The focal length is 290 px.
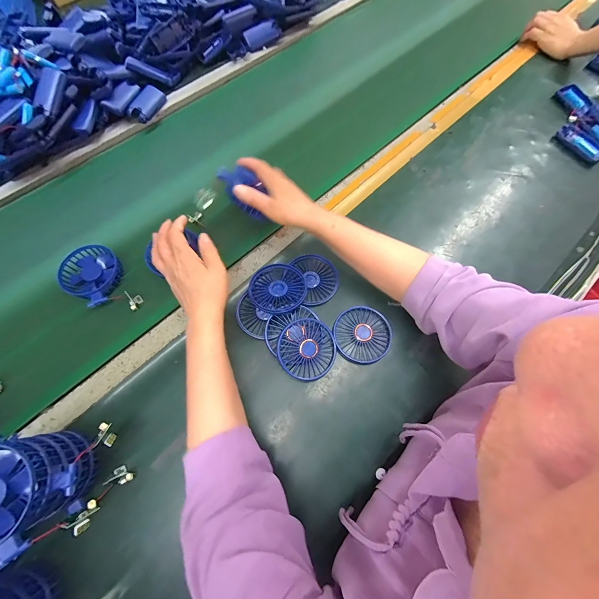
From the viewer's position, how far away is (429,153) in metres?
0.580

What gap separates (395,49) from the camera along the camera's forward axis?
2.835 ft

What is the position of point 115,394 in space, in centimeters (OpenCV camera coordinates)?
(-25.7, 13.3, 41.1)

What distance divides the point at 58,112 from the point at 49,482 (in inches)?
24.27

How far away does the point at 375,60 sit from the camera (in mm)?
839

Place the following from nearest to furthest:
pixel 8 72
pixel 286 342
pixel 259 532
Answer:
pixel 259 532
pixel 286 342
pixel 8 72

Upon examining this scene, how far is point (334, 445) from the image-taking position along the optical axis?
0.399m

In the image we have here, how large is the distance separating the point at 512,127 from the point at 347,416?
0.672 m

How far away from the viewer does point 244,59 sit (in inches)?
27.27

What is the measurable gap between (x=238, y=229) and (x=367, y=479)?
464 mm

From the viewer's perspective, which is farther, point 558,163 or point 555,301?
point 558,163

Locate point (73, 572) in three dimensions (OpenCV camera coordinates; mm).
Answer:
(-256, 308, 333)

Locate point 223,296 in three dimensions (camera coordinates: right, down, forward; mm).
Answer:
(-97, -4, 376)

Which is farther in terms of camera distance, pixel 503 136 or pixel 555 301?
pixel 503 136

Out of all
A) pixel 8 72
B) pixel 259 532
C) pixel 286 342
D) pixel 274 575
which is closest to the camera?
pixel 274 575

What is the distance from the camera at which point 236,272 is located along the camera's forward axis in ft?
1.603

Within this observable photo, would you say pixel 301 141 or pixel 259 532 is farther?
pixel 301 141

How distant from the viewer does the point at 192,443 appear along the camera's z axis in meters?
0.310

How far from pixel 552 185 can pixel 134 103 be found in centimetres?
84.7

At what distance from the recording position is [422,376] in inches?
17.12

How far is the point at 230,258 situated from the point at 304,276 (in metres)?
0.173

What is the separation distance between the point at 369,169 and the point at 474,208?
0.206 metres

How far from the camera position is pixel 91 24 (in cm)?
58.7
